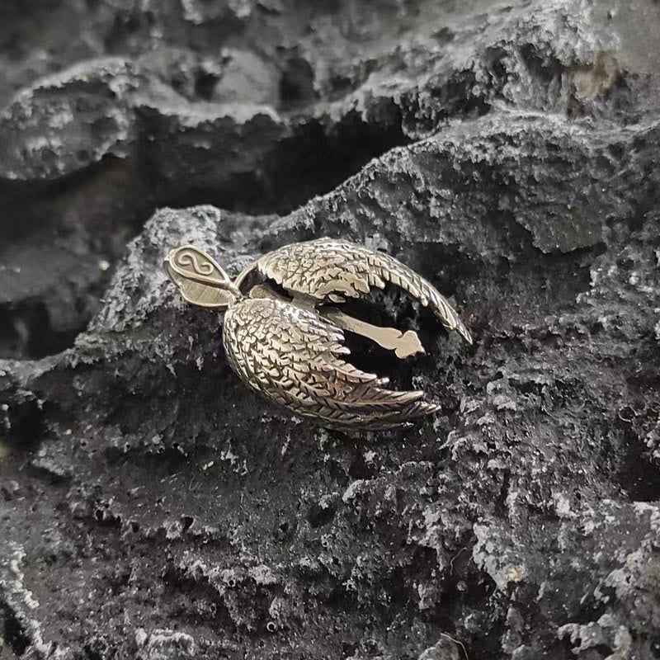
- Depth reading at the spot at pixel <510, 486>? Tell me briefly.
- 13 cm.
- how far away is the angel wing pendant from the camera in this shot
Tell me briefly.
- Looks like 14 cm.
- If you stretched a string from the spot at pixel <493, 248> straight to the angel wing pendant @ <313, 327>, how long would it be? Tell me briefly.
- That's roughly 3 cm.
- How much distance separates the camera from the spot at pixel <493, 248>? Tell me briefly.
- That's 15 cm.
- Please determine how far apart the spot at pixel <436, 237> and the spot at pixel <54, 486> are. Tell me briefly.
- I get 7 cm.
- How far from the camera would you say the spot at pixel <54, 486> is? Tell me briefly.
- About 16 cm.
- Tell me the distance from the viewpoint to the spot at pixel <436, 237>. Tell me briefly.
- Roughly 15 cm from the viewpoint.
